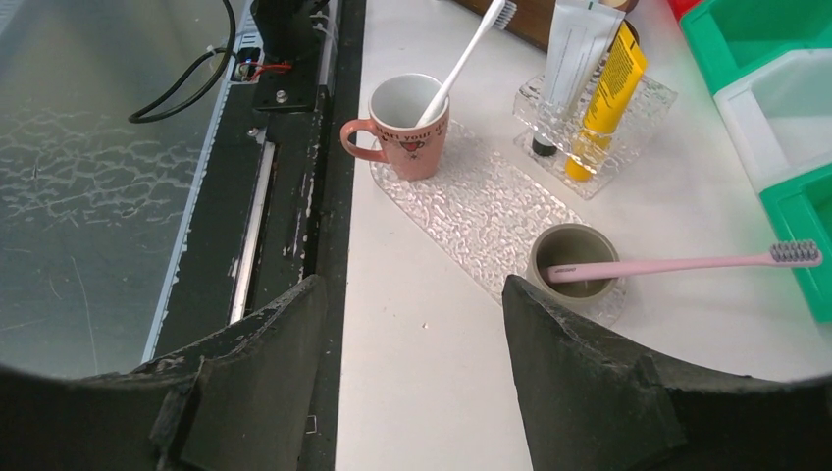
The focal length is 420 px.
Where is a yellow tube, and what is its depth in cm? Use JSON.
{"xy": [625, 66], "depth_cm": 30.3}
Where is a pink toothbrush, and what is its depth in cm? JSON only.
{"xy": [790, 254], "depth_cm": 23.3}
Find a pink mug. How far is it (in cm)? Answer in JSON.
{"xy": [402, 95], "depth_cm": 38.1}
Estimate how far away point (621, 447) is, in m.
0.066
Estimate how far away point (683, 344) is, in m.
0.343
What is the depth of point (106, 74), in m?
0.528
